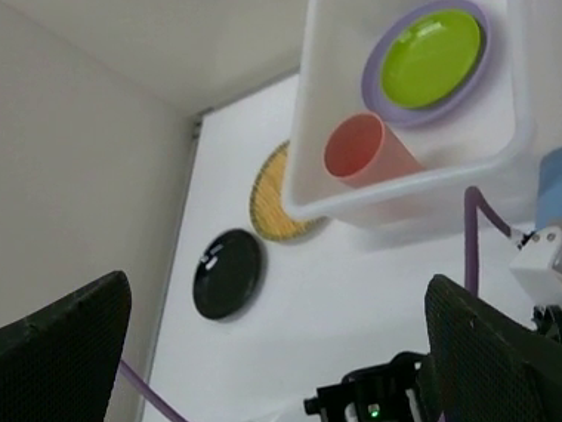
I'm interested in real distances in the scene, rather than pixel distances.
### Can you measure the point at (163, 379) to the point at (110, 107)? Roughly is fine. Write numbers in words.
Fifty-one centimetres.

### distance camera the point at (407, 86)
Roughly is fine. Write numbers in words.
Eighty centimetres.

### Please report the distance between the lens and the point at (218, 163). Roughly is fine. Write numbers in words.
One hundred eight centimetres.

